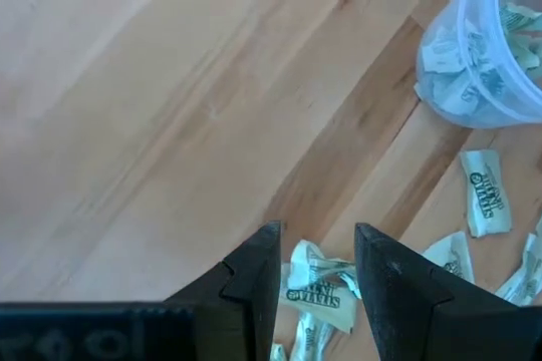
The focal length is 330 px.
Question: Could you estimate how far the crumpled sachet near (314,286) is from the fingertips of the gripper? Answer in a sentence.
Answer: Right now, the crumpled sachet near (314,286) is 0.104 m from the gripper tips.

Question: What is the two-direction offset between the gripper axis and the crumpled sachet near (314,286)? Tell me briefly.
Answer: You'd move 0.004 m to the right and 0.075 m down.

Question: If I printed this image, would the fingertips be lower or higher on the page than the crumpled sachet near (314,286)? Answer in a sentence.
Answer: The fingertips are higher in the image.

